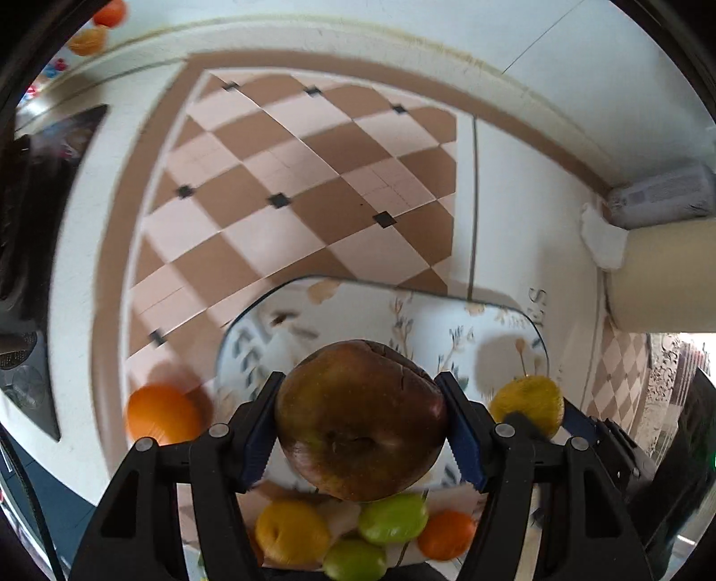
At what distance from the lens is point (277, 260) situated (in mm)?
194

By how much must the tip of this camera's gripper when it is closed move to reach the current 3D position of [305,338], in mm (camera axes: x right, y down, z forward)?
(-38, -10, 59)

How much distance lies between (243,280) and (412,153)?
0.587 feet

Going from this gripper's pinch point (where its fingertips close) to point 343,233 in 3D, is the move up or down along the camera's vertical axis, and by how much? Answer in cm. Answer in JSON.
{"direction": "up", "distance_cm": 8.8}

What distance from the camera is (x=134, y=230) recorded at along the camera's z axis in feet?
0.55

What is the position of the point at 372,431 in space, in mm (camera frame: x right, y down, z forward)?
(4, 41, 81)

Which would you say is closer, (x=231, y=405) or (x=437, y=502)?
(x=231, y=405)

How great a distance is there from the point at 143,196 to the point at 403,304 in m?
0.24

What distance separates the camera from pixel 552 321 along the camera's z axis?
0.806ft

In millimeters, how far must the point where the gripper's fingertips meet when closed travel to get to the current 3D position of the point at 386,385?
47

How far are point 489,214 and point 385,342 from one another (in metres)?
0.16

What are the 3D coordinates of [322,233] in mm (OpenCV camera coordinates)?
(-28, -52, 201)

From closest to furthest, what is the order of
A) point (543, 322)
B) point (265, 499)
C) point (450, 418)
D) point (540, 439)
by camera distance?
point (450, 418), point (540, 439), point (265, 499), point (543, 322)

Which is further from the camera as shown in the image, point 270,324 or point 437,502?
point 437,502

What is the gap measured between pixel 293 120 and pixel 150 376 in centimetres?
24.9

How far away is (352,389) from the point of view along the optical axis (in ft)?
0.28

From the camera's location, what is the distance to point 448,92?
0.730ft

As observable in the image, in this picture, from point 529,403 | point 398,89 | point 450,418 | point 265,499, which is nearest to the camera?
point 450,418

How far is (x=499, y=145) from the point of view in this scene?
23.4cm

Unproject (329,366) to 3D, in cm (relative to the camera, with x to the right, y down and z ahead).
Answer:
(-1.0, 2.1, 8.9)

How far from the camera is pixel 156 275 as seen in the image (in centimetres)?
17.5

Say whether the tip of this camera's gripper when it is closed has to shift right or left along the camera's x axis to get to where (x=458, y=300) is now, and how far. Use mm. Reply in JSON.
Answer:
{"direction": "right", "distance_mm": 71}

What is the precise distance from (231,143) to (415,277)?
0.19 metres

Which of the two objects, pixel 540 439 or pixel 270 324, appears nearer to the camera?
pixel 540 439

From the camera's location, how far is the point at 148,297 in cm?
17.3

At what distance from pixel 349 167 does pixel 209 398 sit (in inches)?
8.53

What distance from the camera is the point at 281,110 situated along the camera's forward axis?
19.2 centimetres
